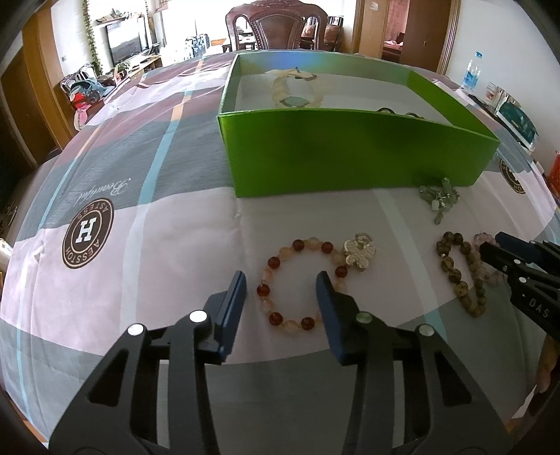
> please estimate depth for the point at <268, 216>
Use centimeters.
15.6 centimeters
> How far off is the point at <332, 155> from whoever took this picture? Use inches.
5.4 inches
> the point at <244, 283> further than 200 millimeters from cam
No
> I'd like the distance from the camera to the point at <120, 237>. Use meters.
0.144 meters
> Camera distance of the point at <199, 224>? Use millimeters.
152 millimeters
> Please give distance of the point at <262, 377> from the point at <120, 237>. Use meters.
0.153 meters
